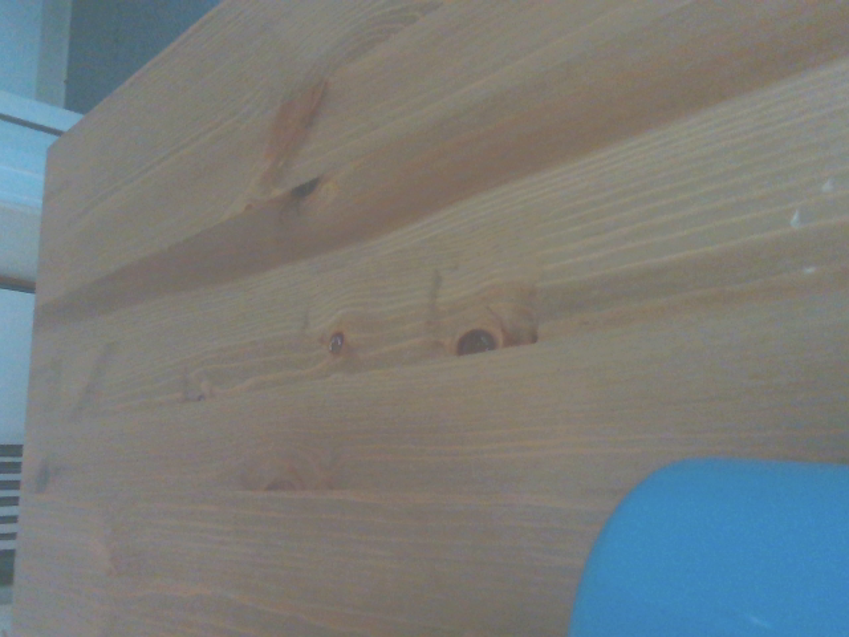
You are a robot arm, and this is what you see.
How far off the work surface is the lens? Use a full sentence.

The lens's height over the work surface is 0.202 meters.

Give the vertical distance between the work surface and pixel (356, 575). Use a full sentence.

Relative to the work surface, the height of pixel (356, 575) is 0.000 meters.

